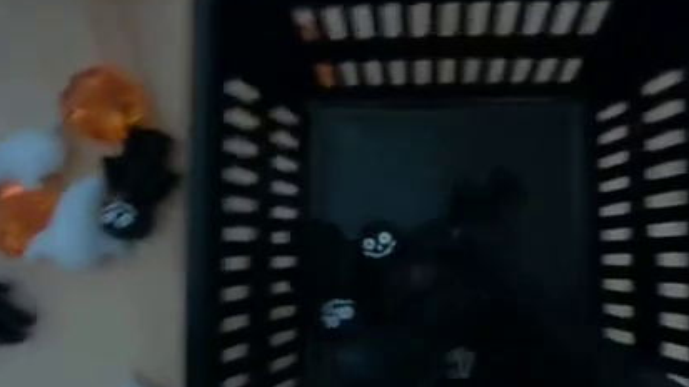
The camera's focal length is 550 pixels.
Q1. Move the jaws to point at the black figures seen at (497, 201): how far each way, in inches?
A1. right 0.6, up 0.2

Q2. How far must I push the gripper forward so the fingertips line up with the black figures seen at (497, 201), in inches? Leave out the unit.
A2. 2.3

